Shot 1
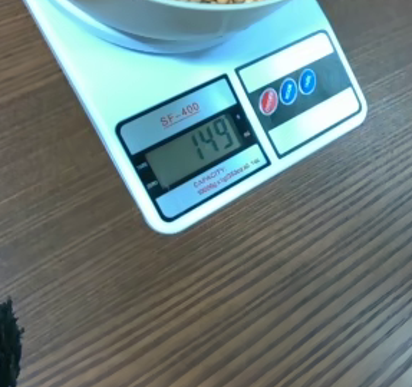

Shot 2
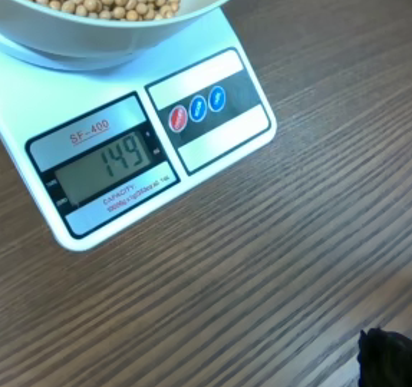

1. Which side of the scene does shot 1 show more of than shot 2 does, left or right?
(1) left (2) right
1
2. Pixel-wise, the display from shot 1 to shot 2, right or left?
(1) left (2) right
1
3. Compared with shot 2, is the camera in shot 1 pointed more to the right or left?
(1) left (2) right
1
